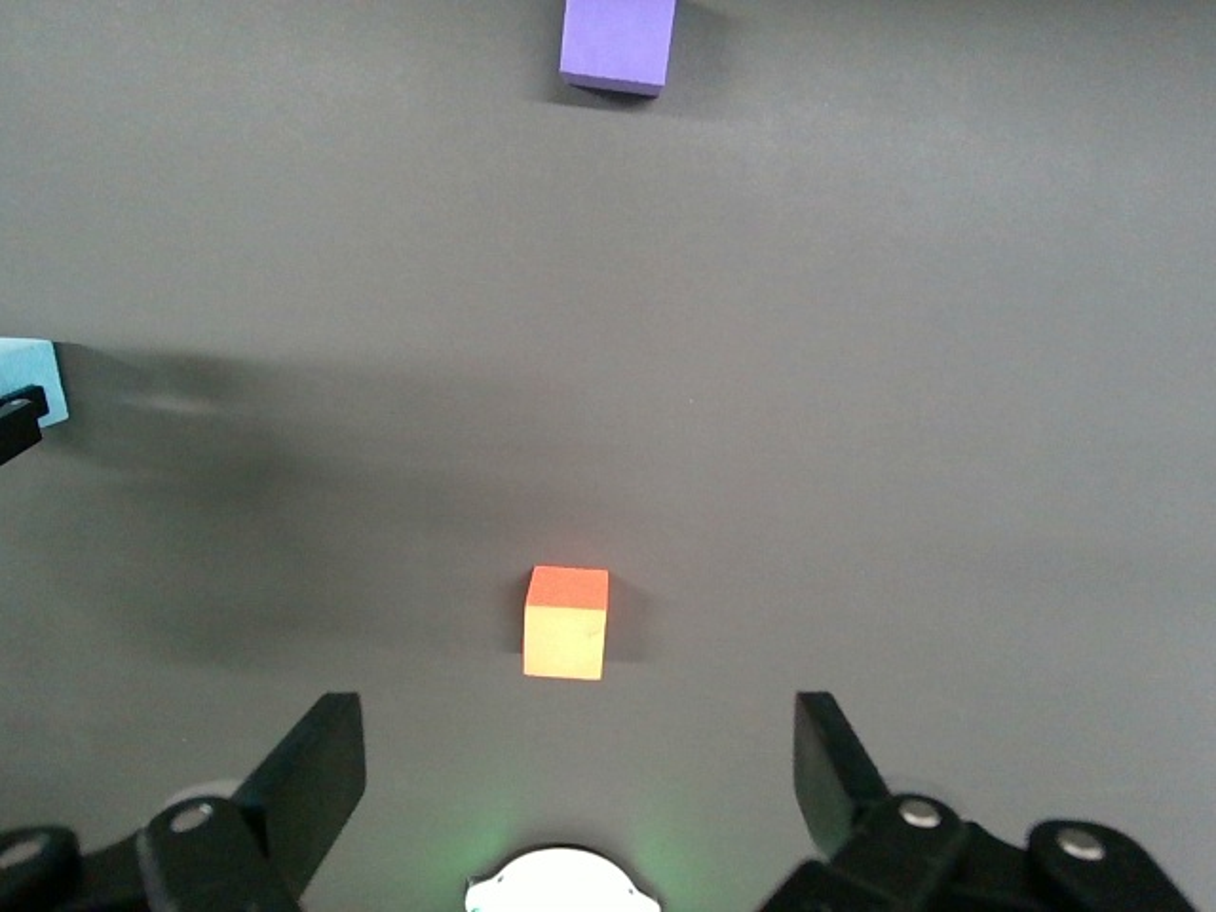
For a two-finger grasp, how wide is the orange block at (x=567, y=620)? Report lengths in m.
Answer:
0.062 m
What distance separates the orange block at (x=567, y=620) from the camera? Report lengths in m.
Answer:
0.548 m
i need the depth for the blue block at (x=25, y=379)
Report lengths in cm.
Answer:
50.2 cm
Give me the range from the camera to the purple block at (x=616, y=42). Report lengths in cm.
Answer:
41.8 cm
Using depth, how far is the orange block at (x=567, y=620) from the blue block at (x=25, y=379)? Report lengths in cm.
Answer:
41.3 cm
